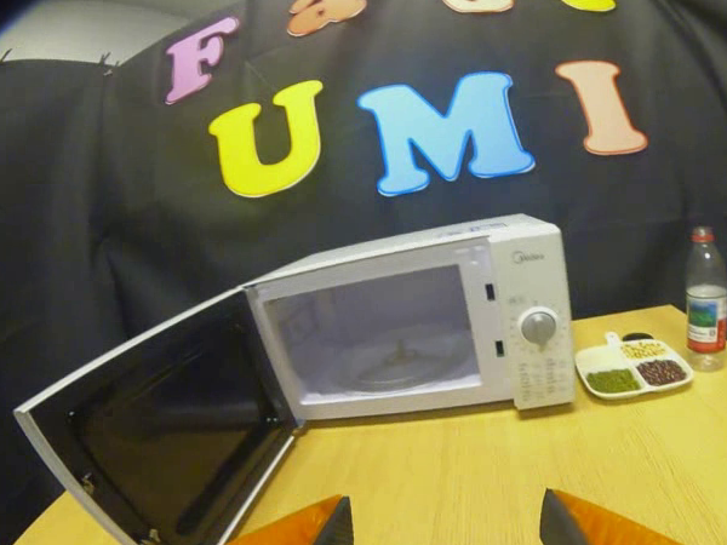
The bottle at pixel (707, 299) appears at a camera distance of 359 millimetres.
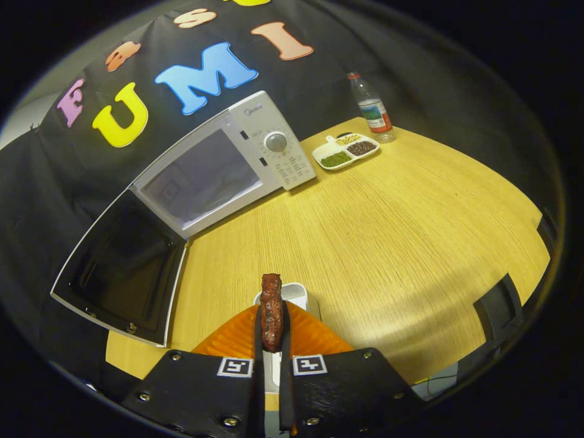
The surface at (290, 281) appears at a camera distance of 262 millimetres.
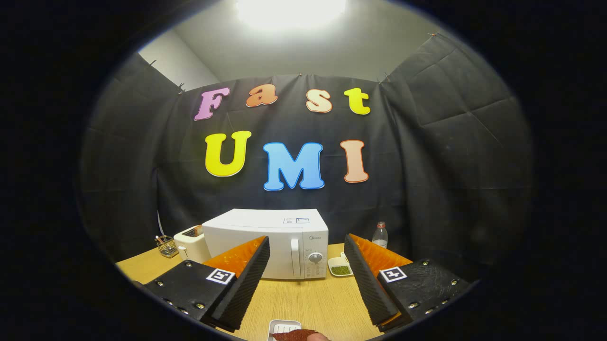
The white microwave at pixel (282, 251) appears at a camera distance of 387 millimetres.
